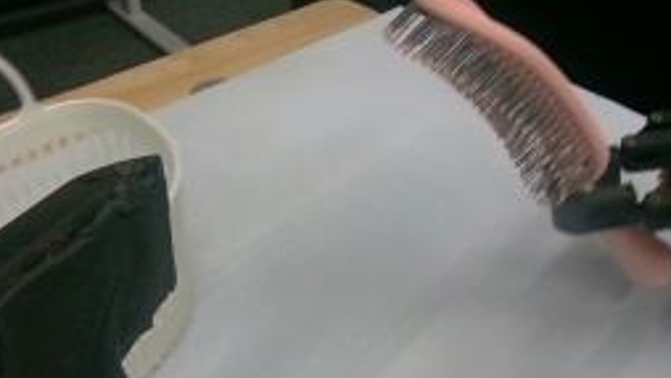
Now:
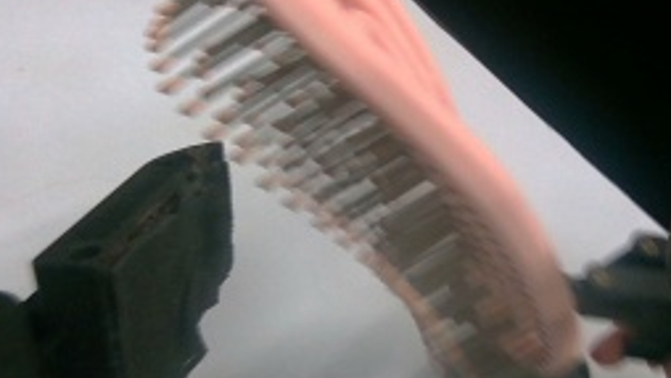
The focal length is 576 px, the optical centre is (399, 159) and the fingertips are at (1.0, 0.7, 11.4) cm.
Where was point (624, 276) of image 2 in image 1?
[646, 137]
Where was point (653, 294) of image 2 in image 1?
[667, 141]
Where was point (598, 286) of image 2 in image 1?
[631, 148]
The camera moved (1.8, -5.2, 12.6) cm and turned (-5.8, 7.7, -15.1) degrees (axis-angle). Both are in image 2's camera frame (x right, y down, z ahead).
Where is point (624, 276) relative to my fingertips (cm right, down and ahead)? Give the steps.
Match in image 1: (646, 137)
Lens distortion: small
With the camera's turn undone = (646, 137) rotated by (5.8, -7.7, 15.1) degrees = (565, 134)
Disparity in y = 134 − 276 = -142 px
Pixels from centre = 134 − 159 = -25 px
Depth = (focal length × move down − pixels from centre × move ahead) ÷ disparity = (576 × (-5.2) − (-25) × 12.6) ÷ (-142) = (-2995.2 − (-315)) ÷ (-142) = -2680.2 ÷ (-142) = 18.9 cm
Right of the camera = (x − centre x) × depth ÷ focal length = (624 − 399) × 18.9 ÷ 576 = 7.4 cm
Down from the camera = (y − centre y) × depth ÷ focal length = (276 − 159) × 18.9 ÷ 576 = 3.8 cm
Offset = (right, down, depth) − fingertips = (7.4, 3.8, 18.9) − (1.0, 0.7, 11.4) = (6.4, 3.1, 7.5) cm
Is that point where the fingertips would close? no
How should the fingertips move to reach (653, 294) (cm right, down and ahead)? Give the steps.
Match in image 1: (667, 141)
Lens distortion: small
With the camera's turn undone = (667, 141) rotated by (5.8, -7.7, 15.1) degrees = (582, 143)
Disparity in y = 143 − 294 = -151 px
Pixels from centre = 143 − 159 = -16 px
Depth = (focal length × move down − pixels from centre × move ahead) ÷ disparity = (576 × (-5.2) − (-16) × 12.6) ÷ (-151) = (-2995.2 − (-201.6)) ÷ (-151) = -2793.6 ÷ (-151) = 18.5 cm
Right of the camera = (x − centre x) × depth ÷ focal length = (653 − 399) × 18.5 ÷ 576 = 8.2 cm
Down from the camera = (y − centre y) × depth ÷ focal length = (294 − 159) × 18.5 ÷ 576 = 4.3 cm
Offset = (right, down, depth) − fingertips = (8.2, 4.3, 18.5) − (1.0, 0.7, 11.4) = (7.2, 3.6, 7.1) cm
Is that point where the fingertips would close? no
